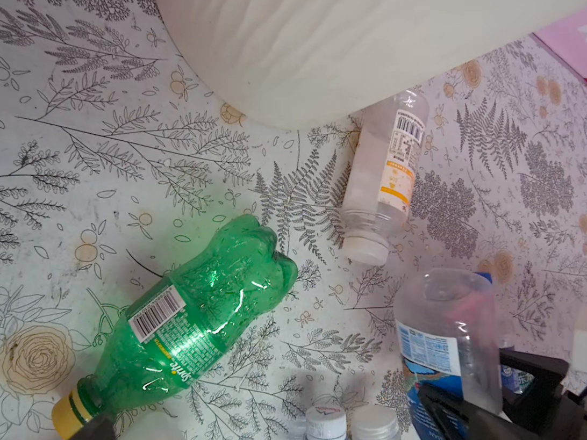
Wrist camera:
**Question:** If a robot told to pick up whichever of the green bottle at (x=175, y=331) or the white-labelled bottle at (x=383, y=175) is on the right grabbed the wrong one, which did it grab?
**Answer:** the green bottle

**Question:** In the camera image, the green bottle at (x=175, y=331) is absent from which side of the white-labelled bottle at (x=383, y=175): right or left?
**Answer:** right

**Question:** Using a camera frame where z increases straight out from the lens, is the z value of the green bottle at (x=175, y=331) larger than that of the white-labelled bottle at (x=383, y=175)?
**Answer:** no

